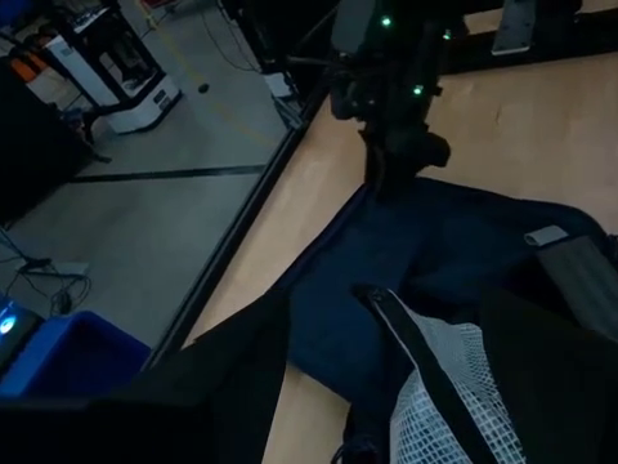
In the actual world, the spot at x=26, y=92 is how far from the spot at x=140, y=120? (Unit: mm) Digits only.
739
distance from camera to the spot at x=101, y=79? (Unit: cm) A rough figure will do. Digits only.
319
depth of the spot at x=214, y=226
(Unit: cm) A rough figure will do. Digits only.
218
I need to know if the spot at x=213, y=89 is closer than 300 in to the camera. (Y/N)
Y.
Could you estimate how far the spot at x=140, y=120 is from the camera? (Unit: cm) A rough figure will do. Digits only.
339
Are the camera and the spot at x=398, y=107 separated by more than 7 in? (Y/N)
Y.
